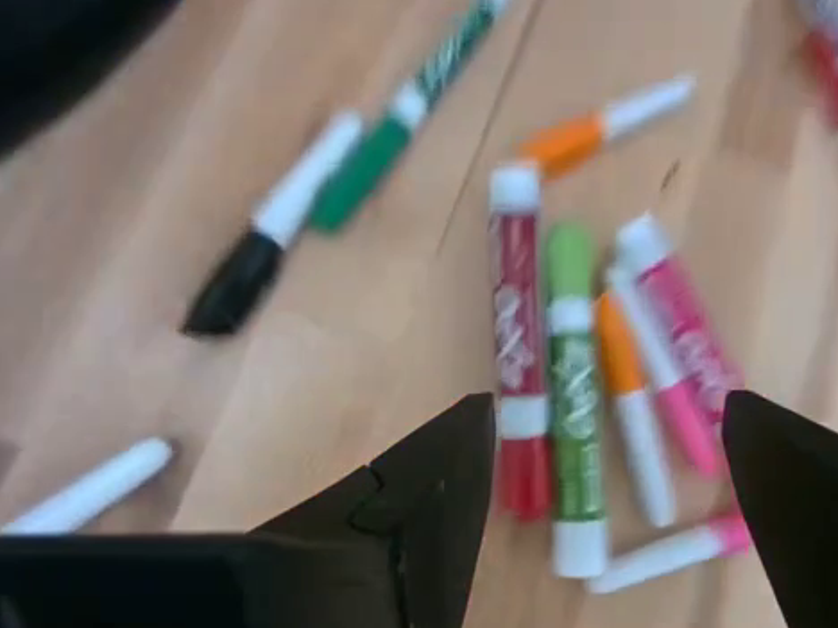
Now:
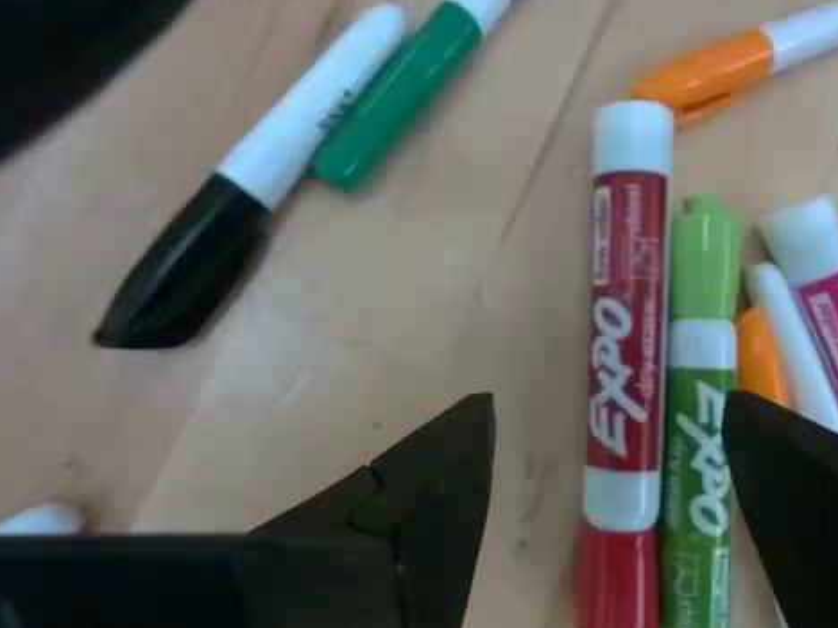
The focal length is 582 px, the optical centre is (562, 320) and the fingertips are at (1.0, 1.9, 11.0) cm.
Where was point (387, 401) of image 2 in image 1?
[363, 365]
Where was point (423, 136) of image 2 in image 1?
[378, 196]
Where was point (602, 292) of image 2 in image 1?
[498, 288]
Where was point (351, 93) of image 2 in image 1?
[331, 173]
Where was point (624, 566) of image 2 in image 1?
[527, 461]
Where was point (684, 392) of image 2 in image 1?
[558, 349]
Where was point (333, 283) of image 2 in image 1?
[325, 292]
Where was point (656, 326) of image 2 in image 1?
[535, 306]
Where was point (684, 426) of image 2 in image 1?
[558, 370]
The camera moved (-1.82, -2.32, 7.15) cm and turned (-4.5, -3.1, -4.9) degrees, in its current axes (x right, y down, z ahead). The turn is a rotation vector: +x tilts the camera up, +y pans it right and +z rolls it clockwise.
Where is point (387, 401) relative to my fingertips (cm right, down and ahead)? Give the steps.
Match in image 1: (363, 365)
Lens distortion: small
With the camera's turn undone = (363, 365) rotated by (4.5, 3.1, 4.9) degrees = (397, 303)
Disparity in y = 303 − 401 = -98 px
Pixels from centre = 303 − 320 = -17 px
Depth = (focal length × move down − pixels from centre × move ahead) / disparity = (582 × (-2.32) − (-17) × 7.15) / (-98) = (-1350.24 − (-121.55)) / (-98) = -1228.69 / (-98) = 12.5 cm
Right of the camera = (x − centre x) × depth / focal length = (387 − 562) × 12.5 / 582 = -3.8 cm
Down from the camera = (y − centre y) × depth / focal length = (401 − 320) × 12.5 / 582 = 1.7 cm
Offset = (right, down, depth) − fingertips = (-3.8, 1.7, 12.5) − (1.0, 1.9, 11.0) = (-4.8, -0.2, 1.5) cm
Is that point where the fingertips would close? no
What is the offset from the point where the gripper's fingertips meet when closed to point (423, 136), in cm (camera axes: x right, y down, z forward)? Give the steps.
Match in image 1: (378, 196)
Lens distortion: small
With the camera's turn undone = (378, 196) rotated by (4.5, 3.1, 4.9) degrees = (422, 135)
Disparity in x = 422 − 423 = -1 px, too small to triangulate
Depth by eye ≈ 12.9 cm
Right of the camera = (x − centre x) × depth / focal length = (423 − 562) × 12.9 / 582 = -3.1 cm
Down from the camera = (y − centre y) × depth / focal length = (136 − 320) × 12.9 / 582 = -4.1 cm
Offset = (right, down, depth) − fingertips = (-3.1, -4.1, 12.9) − (1.0, 1.9, 11.0) = (-4.1, -6.0, 1.9) cm
Is that point where the fingertips would close? no
